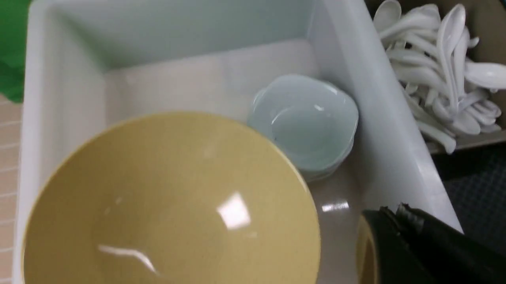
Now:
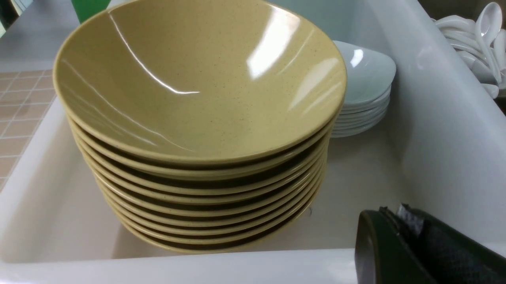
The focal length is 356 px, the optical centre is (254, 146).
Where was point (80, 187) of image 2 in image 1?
out of view
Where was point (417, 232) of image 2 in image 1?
on the gripper
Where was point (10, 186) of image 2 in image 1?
out of view
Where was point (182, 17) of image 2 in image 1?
[135, 143]
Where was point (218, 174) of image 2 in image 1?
out of view
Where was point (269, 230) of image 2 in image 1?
out of view
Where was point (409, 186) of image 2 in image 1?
hidden
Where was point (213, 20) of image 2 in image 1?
[169, 136]
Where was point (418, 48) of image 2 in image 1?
[380, 109]
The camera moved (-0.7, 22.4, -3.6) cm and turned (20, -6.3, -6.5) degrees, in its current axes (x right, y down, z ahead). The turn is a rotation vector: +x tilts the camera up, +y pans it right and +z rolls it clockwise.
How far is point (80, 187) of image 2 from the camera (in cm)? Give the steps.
In image 1: out of view, so can't triangulate
Depth by eye: about 34.2 cm
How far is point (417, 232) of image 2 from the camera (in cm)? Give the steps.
In image 1: it moves with the camera, so can't triangulate
Depth by eye: about 9.9 cm
